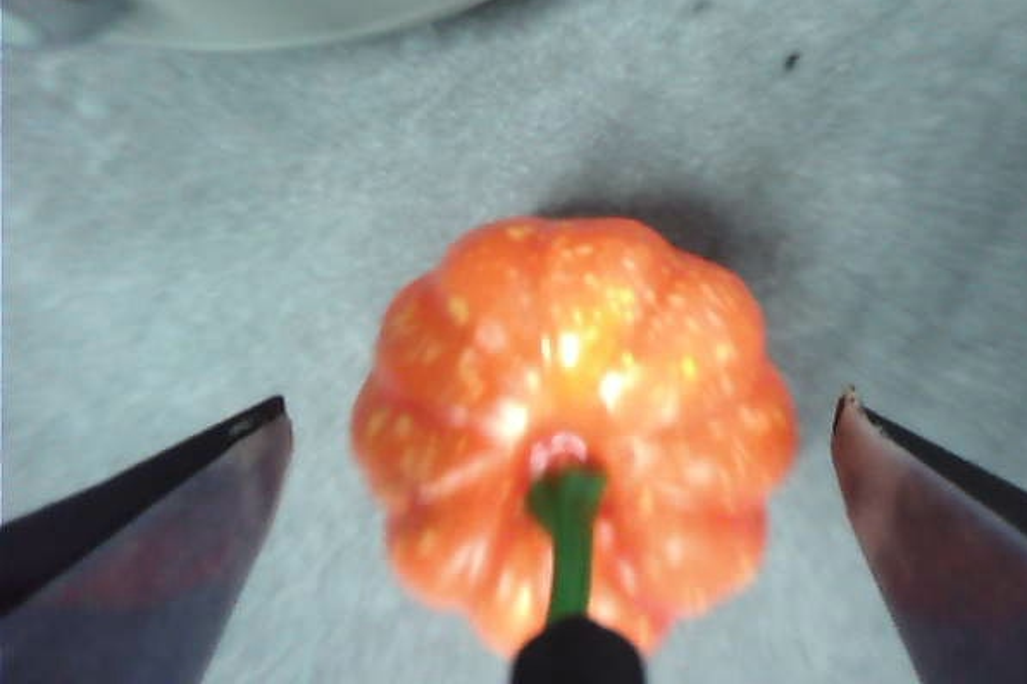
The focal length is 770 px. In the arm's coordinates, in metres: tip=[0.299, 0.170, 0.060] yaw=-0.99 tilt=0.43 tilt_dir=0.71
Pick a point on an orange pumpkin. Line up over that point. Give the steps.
Orange pumpkin: at (564, 343)
Where the gripper would land: (564, 418)
Gap right in the picture: about 0.000 m
Gap up in the picture: about 0.013 m
Picture right, in the arm's axes = (cos(yaw), sin(yaw)) = (cos(-0.99), sin(-0.99)) = (0.549, -0.836)
Picture up, in the arm's axes = (-sin(yaw), cos(yaw)) = (0.836, 0.549)
Move = gap right * picture right + gap up * picture up = 0.000 * (0.549, -0.836) + 0.013 * (0.836, 0.549) = (0.011, 0.007) m
New position = tip + move = (0.299, 0.170) + (0.011, 0.007) = (0.310, 0.177) m
Length of the move = sqrt(0.011^2 + 0.007^2) = 0.013 m
Lined up before moving (within 0.02 m)? 0.013 < 0.02, so yes
